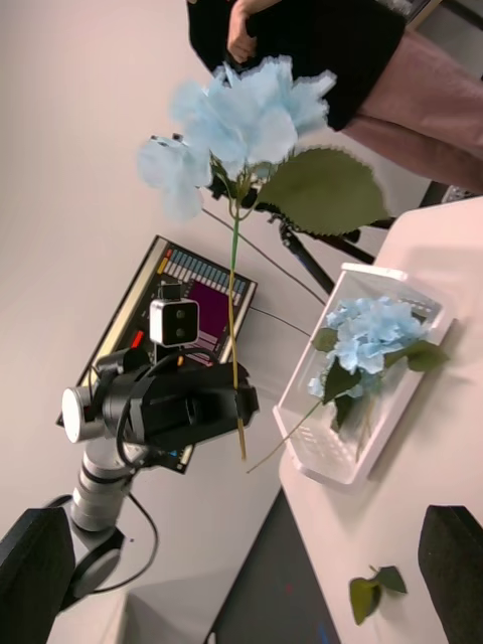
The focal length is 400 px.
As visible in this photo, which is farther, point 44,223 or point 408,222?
point 44,223

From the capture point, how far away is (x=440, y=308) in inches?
24.05

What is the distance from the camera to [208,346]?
7.227ft

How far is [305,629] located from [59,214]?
8.376 feet

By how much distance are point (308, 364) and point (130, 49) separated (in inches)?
89.25

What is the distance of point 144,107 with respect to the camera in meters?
2.279

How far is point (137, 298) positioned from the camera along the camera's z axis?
2.155 meters

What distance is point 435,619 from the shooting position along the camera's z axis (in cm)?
45.4

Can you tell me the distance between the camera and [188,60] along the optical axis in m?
2.262

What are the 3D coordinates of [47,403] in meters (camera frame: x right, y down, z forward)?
(-1.160, 0.490, 2.421)

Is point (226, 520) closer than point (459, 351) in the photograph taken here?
No

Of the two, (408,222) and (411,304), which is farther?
(408,222)

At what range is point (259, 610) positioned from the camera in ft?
7.754

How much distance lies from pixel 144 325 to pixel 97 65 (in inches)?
59.36

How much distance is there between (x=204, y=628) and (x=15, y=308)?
2599 mm

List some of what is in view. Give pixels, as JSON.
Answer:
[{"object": "blue flower", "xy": [248, 117]}]

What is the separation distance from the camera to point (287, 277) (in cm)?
238.6

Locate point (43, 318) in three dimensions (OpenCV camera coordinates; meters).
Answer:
(-1.156, -0.030, 2.364)
